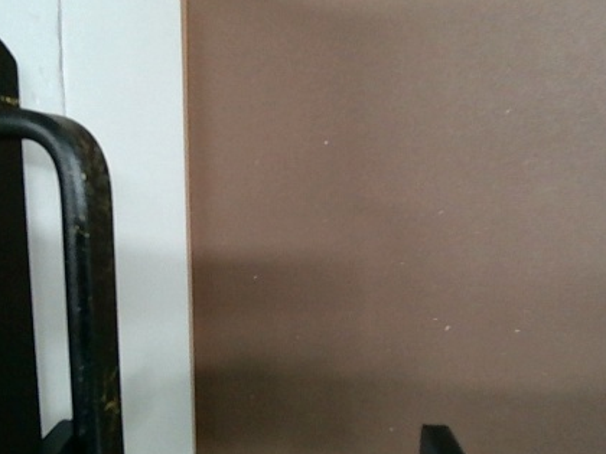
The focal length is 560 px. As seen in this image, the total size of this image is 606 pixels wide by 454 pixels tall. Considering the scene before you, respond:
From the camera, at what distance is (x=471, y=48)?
259 mm

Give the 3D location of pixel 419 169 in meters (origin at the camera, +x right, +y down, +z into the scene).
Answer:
(0.055, -0.027, 0.268)

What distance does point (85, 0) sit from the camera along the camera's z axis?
182mm

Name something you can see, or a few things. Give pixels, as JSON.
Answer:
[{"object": "drawer", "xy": [121, 182]}, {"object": "black wire handle", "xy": [93, 312]}]

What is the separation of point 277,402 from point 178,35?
0.616 ft

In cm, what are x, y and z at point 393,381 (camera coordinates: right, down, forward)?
(4.5, 7.7, 27.8)

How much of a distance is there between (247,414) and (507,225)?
16.3 centimetres

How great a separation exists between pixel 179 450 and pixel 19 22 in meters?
0.188

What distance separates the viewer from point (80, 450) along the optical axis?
0.131 meters

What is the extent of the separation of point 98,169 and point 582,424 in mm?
247

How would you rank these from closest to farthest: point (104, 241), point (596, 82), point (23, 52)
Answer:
point (104, 241), point (23, 52), point (596, 82)

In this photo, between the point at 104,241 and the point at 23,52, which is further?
the point at 23,52

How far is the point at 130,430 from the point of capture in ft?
0.672

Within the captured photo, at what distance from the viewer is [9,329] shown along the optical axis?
0.140 meters

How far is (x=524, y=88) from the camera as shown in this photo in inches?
10.06

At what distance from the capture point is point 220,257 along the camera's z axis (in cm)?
29.0

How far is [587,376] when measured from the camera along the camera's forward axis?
0.259m
